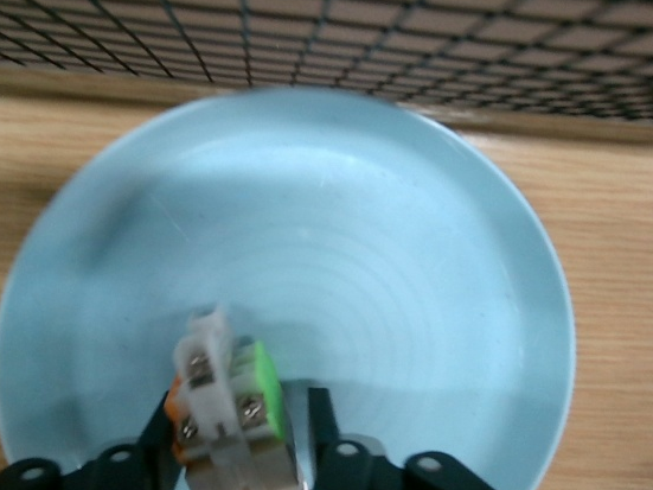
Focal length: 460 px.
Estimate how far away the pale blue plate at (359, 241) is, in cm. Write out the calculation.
Physical size ≈ 17.6 cm
Opposite edges: (14, 266), (570, 308)
Size in pixels = √((570 - 14)² + (308 - 266)²) = 558 px
Distance = focal length · physical size / size in pixels = 460 · 17.6 / 558 = 14.5 cm
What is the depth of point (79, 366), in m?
0.153
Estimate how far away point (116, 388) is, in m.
0.157
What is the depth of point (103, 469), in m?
0.111
